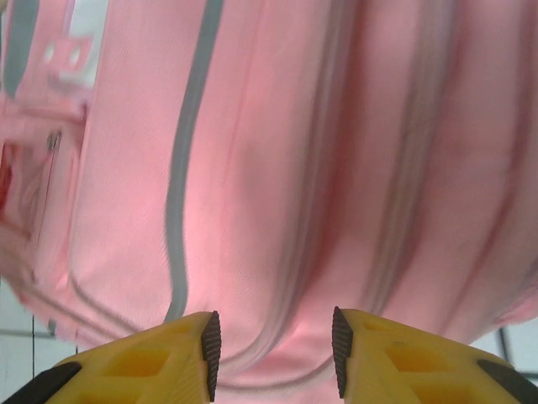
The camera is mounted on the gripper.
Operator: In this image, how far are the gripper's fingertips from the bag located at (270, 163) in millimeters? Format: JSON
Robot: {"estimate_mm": 54}
